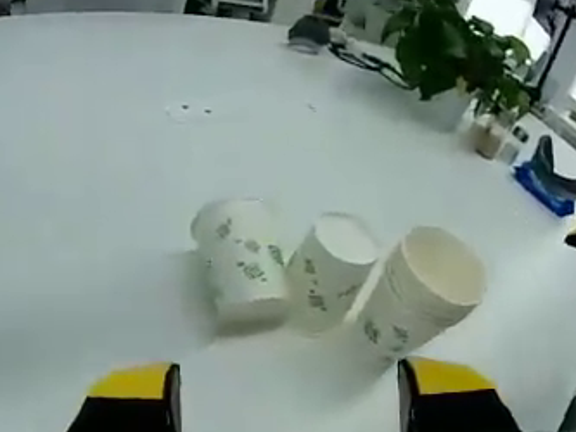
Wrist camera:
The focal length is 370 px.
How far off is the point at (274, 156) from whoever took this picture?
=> about 18.8in
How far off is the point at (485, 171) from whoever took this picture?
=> about 27.3in
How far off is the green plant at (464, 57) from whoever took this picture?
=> about 25.5in
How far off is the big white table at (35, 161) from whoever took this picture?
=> about 13.0in
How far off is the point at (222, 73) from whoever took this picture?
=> about 25.4in
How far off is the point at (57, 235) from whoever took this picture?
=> about 11.0in
